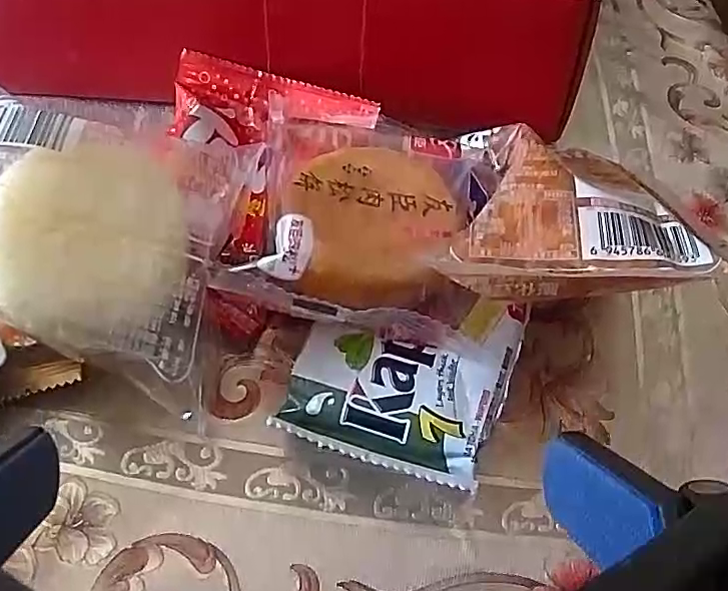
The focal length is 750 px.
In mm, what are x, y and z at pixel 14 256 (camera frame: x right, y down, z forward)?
(-89, -9, 176)

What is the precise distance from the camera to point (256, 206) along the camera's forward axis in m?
0.202

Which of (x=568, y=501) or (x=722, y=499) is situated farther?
(x=568, y=501)

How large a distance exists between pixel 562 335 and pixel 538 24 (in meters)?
0.105

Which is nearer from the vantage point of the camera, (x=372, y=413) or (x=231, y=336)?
(x=372, y=413)

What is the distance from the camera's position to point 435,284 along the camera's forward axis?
196 mm

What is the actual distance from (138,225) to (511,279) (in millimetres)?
96

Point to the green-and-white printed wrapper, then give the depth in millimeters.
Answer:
(401, 395), 198 millimeters

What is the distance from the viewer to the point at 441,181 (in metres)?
0.215

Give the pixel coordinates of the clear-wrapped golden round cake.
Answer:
(371, 224)

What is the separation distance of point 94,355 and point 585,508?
129 mm

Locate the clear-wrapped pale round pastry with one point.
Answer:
[85, 249]

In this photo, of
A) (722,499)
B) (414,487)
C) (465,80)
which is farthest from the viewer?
(465,80)

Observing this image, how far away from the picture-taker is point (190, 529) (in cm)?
18.9

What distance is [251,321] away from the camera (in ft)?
0.736

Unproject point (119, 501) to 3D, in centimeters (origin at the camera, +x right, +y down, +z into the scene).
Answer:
(-6.6, 5.7, 19.1)

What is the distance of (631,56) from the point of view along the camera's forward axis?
1.073ft

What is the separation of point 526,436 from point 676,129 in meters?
0.166

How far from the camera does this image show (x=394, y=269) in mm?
193

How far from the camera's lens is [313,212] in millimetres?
199
